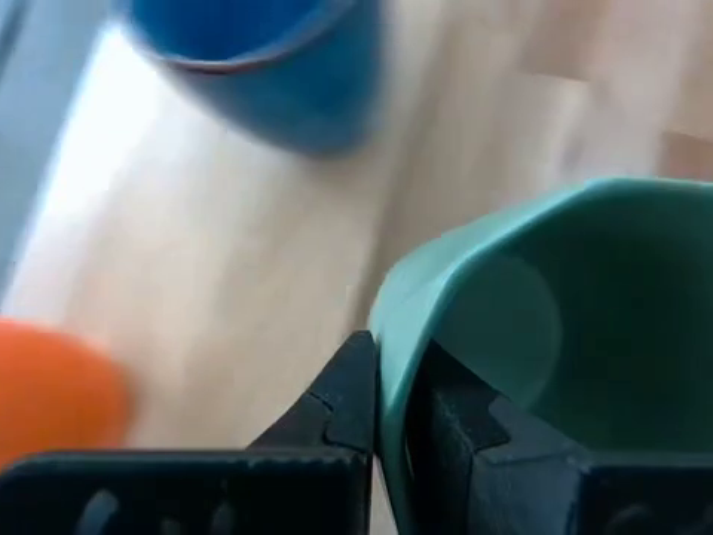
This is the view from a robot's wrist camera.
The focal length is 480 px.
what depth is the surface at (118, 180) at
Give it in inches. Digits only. 10.3
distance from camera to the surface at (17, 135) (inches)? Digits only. 55.6
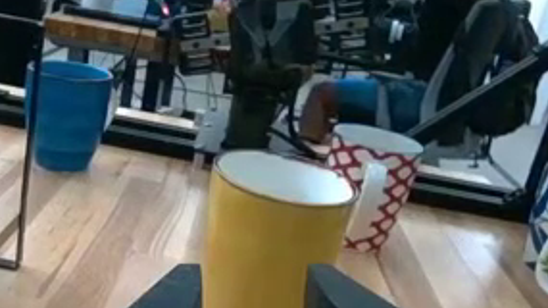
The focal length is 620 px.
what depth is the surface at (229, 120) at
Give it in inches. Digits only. 30.0
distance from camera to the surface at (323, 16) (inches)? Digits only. 23.1
